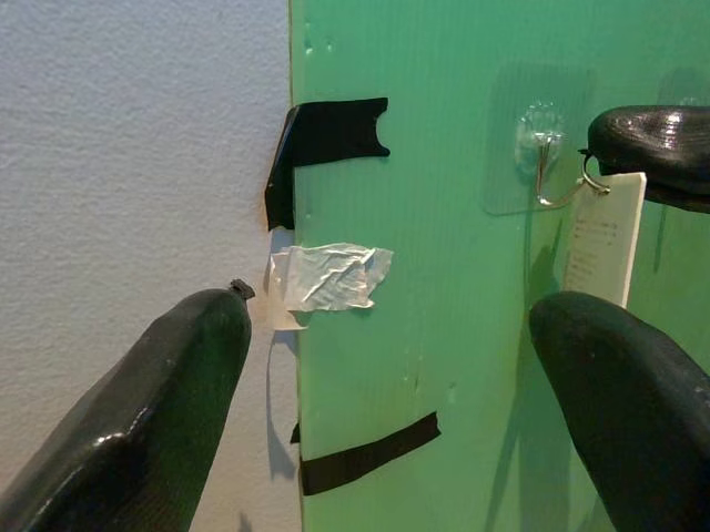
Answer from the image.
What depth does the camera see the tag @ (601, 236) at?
7 inches.
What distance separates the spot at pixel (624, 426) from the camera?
3 inches.
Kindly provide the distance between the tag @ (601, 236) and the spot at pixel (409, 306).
3 inches.
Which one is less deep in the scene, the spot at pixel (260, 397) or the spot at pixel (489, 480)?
The spot at pixel (260, 397).
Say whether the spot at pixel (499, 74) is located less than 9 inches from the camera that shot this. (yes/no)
Yes.
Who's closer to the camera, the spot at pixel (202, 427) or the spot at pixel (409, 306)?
The spot at pixel (202, 427).
